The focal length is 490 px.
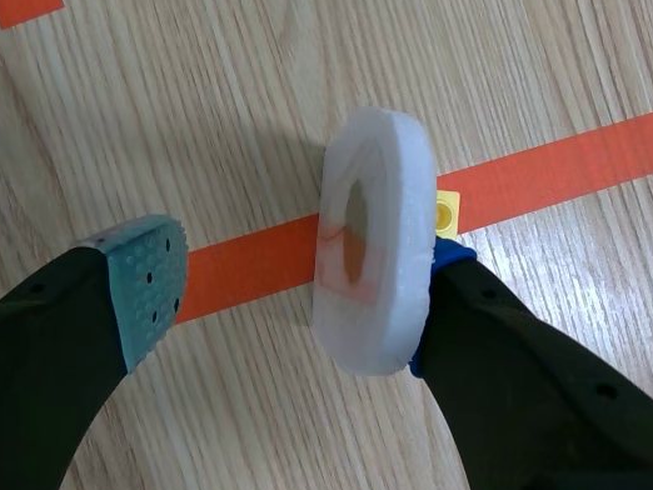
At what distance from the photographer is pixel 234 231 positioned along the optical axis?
153 mm

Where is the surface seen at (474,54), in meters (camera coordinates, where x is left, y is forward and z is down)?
(-0.049, 0.159, -0.063)

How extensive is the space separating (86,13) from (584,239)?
177mm

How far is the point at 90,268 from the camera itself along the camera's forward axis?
0.341ft

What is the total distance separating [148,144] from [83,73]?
0.098 feet

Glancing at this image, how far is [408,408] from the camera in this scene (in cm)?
16.0

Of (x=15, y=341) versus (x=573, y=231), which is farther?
(x=573, y=231)

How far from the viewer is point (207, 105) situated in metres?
0.152

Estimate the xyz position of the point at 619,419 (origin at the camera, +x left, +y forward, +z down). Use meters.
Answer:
(-0.039, 0.066, 0.023)

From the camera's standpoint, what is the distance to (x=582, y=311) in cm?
16.4

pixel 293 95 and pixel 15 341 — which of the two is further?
pixel 293 95

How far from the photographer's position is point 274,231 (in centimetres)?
15.4

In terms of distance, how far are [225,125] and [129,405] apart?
0.092 m

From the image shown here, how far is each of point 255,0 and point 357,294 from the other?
0.104m

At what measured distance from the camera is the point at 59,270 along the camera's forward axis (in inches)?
4.01

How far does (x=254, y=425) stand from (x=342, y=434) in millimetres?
28

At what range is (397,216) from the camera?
0.298 feet

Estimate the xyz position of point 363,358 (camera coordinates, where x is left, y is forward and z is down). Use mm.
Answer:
(-8, 102, 23)

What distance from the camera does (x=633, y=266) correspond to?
16.6 centimetres

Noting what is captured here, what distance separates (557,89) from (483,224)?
53mm

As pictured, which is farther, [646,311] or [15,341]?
[646,311]
